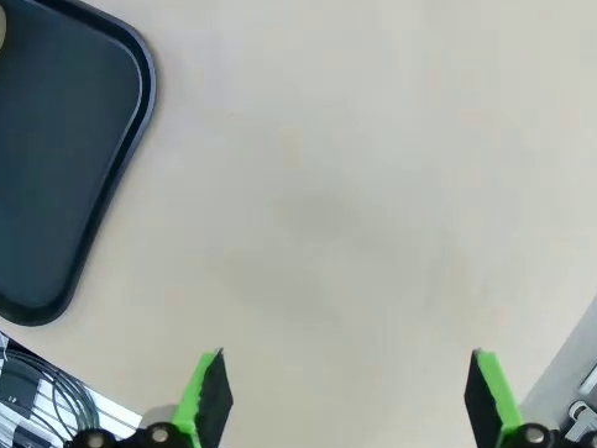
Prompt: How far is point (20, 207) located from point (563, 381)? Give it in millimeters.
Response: 1845mm.

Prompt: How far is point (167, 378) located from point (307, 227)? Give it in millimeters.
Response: 182mm.

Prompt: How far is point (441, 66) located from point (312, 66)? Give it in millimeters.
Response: 102mm.

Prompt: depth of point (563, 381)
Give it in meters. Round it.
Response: 1.47m.

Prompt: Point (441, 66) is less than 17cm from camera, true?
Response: No.

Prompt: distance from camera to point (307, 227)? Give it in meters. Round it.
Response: 0.34m.

